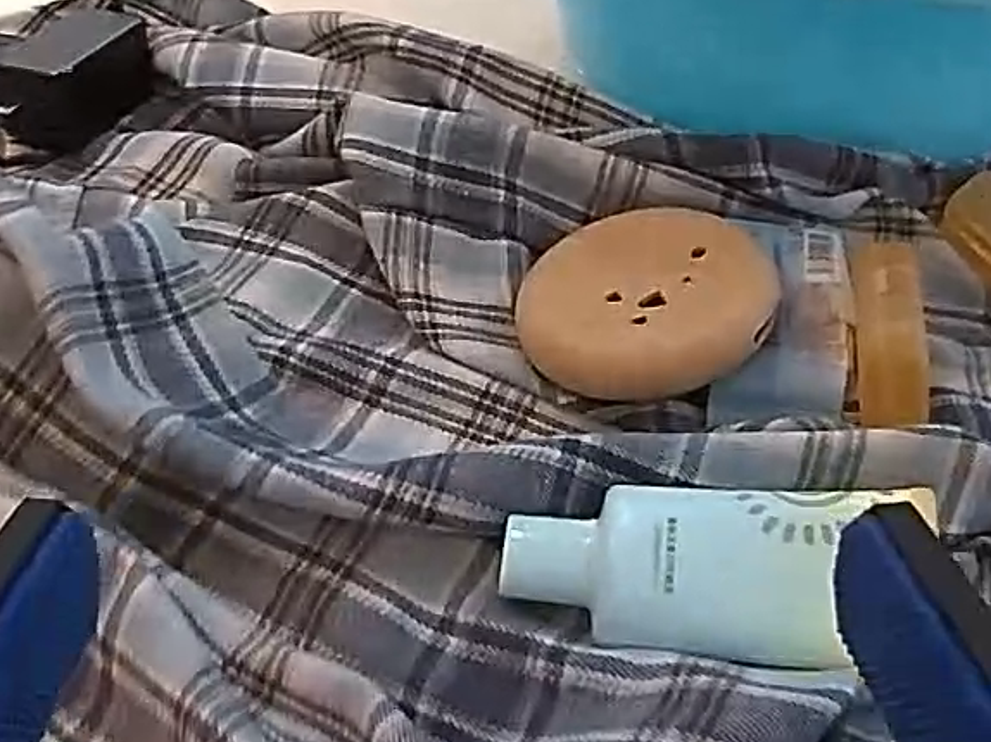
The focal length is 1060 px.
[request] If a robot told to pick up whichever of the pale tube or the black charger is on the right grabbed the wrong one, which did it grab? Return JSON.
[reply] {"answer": "the black charger"}
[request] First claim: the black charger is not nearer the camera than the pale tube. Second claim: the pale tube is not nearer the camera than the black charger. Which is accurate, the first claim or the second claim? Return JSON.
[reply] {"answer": "the first claim"}
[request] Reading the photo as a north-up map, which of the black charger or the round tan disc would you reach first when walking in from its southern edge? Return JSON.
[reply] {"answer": "the round tan disc"}
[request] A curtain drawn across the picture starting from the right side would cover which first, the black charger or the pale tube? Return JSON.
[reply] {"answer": "the pale tube"}
